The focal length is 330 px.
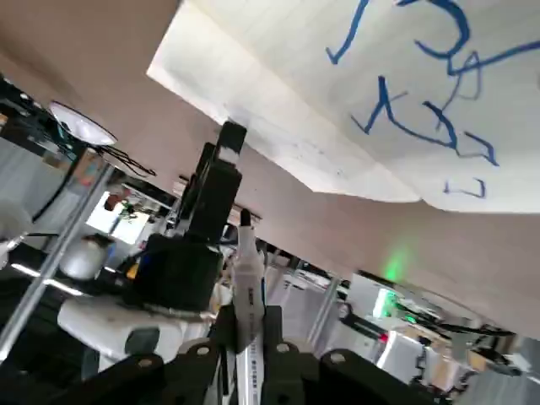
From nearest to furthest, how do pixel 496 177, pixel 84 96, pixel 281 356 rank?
pixel 281 356
pixel 496 177
pixel 84 96

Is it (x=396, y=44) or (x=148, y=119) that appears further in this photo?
(x=148, y=119)

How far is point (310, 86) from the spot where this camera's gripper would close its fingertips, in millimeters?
125

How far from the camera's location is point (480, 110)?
139 millimetres

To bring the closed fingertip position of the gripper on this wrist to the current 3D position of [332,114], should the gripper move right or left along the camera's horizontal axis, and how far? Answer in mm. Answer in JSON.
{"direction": "right", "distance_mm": 45}

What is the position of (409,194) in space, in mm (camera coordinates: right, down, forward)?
(105, -7, 246)

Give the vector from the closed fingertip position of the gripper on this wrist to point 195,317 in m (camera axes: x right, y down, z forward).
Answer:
(-0.057, 0.044, 0.127)

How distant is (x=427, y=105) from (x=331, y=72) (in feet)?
0.158

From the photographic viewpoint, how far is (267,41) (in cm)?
16.1

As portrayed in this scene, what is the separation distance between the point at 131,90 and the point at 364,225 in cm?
33.2

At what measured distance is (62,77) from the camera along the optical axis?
1.478 feet

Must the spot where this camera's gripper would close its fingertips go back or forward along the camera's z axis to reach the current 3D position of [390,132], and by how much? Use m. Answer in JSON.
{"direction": "forward", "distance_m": 0.027}

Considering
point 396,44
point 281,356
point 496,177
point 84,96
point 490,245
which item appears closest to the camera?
point 281,356

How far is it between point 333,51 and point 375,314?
788mm

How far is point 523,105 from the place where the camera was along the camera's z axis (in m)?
0.128

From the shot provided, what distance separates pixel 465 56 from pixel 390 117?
0.173 feet

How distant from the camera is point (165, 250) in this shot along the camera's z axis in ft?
0.931

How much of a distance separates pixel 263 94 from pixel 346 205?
0.220 m

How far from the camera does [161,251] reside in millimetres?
284

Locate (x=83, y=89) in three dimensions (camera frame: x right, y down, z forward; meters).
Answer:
(-0.268, -0.163, 0.462)

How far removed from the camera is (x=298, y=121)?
218mm

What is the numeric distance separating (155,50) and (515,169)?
0.247 meters

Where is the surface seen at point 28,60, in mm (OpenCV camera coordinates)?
(-336, -199, 449)

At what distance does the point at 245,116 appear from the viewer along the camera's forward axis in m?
0.260

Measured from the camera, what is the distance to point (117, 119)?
21.33 inches

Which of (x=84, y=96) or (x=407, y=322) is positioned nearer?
(x=84, y=96)
